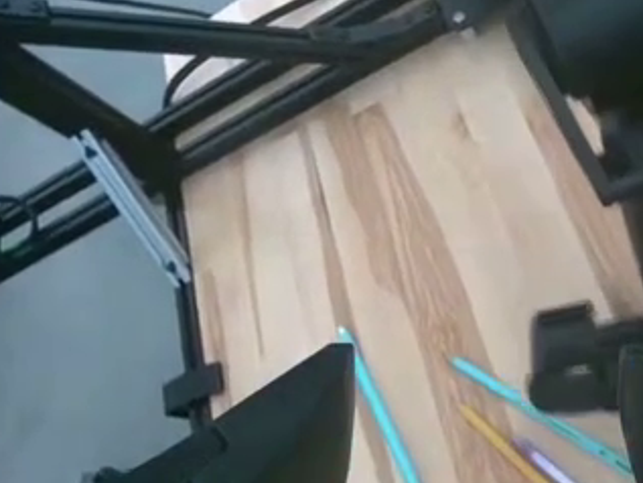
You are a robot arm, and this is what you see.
Input: Estimate, in the real 3D scene, the distance from the point at [102, 396] to the point at [63, 214]. Answer in centimeters. Digits only.
Output: 122.3
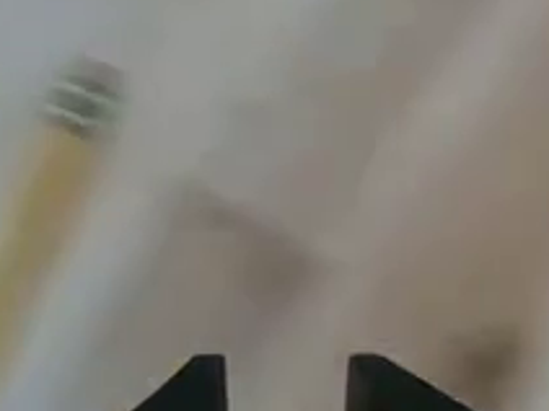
Input: Estimate, in the real 3D scene, the distance from the point at [249, 27] to the point at [293, 14]. Answer in centimeters. Digits only.
Output: 1.2
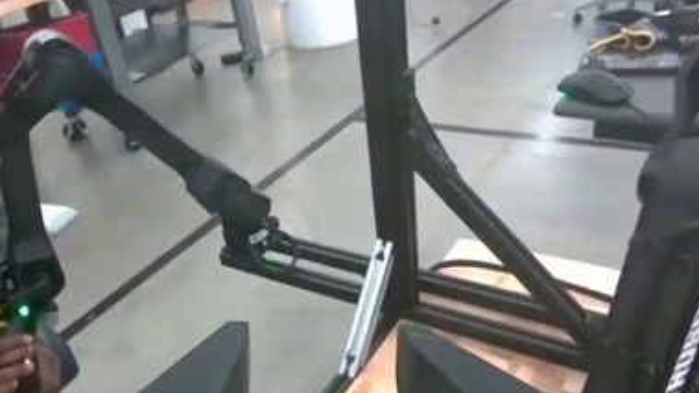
Input: Estimate, in the real 3D scene, the distance from the point at [696, 128] to the point at [71, 130]. Answer in centimeters. Digits only.
Output: 389.9
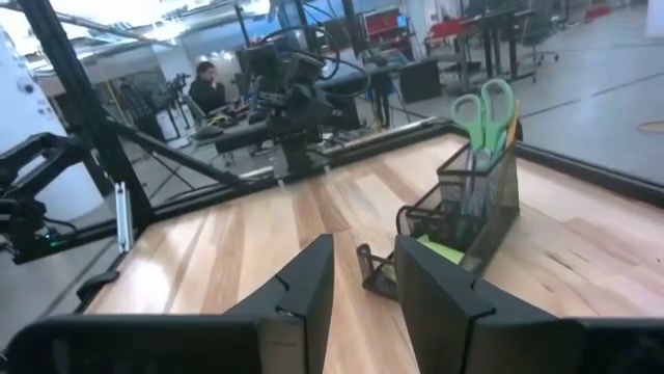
Input: Estimate, in the real 3D scene, the distance from the point at [457, 35] to the point at [443, 181]. Answer in centimeters. Digits only.
Output: 357.5
